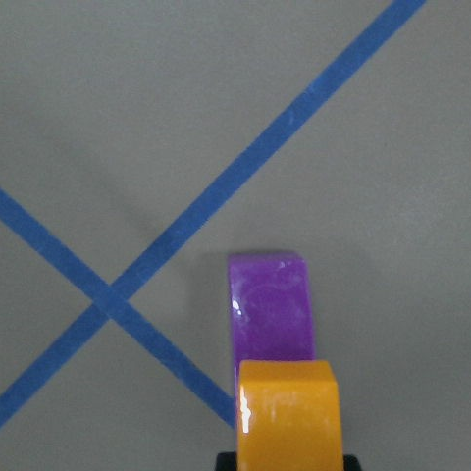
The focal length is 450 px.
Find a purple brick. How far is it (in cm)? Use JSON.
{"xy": [271, 308], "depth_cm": 16.7}
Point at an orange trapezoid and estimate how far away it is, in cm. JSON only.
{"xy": [289, 412], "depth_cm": 13.5}
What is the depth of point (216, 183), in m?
0.19
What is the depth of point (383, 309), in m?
0.20
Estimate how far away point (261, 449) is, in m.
0.13
